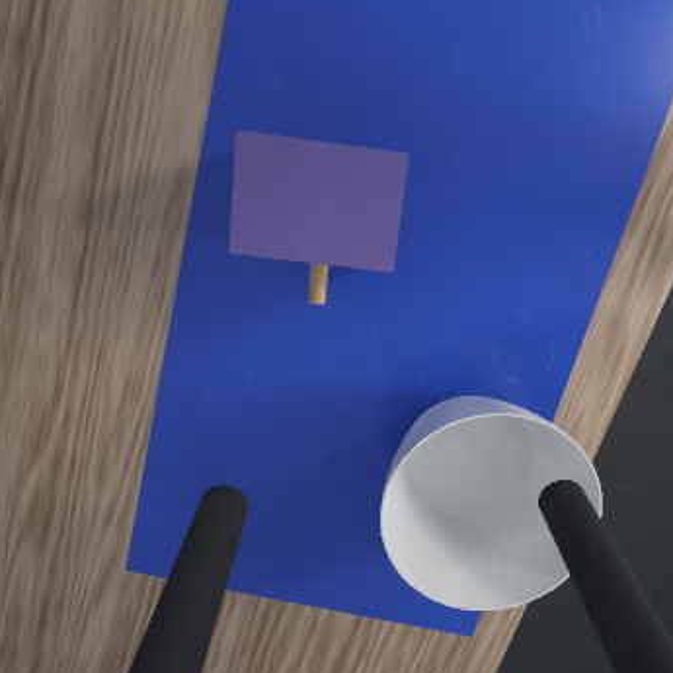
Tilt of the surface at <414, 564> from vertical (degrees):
10
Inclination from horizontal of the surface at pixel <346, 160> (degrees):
0
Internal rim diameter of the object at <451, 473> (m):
0.13
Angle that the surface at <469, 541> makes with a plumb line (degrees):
16
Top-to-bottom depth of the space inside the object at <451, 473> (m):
0.07
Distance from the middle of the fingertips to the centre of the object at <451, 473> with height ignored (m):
0.13
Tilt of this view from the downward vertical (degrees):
15
